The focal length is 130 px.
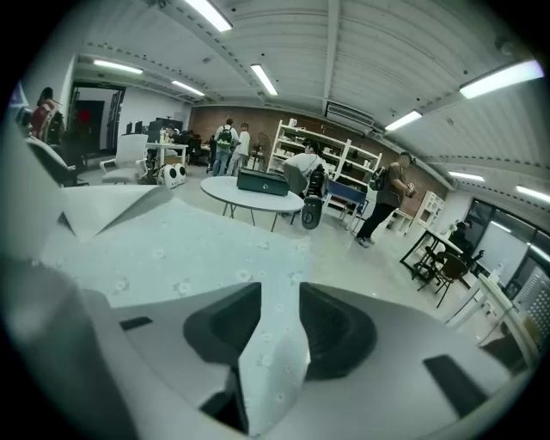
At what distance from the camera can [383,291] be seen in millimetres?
1097

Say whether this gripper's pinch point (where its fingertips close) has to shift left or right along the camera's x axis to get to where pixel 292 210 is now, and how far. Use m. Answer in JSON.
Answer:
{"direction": "right", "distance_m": 0.053}

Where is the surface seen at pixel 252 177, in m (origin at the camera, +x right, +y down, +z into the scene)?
(-0.122, -0.178, 0.543)

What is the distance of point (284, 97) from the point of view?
3079 mm

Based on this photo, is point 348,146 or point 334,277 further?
point 348,146

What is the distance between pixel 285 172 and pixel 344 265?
141.6 cm

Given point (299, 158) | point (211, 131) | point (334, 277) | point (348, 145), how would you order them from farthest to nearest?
point (211, 131), point (348, 145), point (299, 158), point (334, 277)

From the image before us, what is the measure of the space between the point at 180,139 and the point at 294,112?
133.42 inches

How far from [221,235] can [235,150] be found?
388.0 centimetres

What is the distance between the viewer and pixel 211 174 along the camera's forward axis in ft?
11.541

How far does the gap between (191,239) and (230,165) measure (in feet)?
13.113

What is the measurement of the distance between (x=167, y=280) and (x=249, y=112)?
213.07 inches

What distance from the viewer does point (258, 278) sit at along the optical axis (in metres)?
0.188

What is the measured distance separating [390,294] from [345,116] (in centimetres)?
394.9

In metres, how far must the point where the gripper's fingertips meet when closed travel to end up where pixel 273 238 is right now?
0.170

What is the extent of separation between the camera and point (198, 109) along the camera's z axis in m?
4.037

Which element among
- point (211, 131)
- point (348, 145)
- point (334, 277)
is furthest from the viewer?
point (211, 131)

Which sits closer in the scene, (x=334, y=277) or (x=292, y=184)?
(x=334, y=277)

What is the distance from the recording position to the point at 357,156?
3.294 meters

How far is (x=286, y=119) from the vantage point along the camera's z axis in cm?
364.4

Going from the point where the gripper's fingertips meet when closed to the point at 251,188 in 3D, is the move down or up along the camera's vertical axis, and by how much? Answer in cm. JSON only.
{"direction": "up", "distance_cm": 18.4}

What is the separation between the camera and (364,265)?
58.10 inches

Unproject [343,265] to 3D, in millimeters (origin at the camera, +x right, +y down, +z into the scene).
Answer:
(745, 555, 1398)

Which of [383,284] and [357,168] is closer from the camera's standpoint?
[383,284]

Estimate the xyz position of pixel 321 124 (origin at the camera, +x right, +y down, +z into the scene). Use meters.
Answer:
(1.302, -2.960, 3.445)

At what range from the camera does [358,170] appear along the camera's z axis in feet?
11.728

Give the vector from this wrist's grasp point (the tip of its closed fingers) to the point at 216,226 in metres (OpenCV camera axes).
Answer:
(-0.131, -0.035, 0.159)
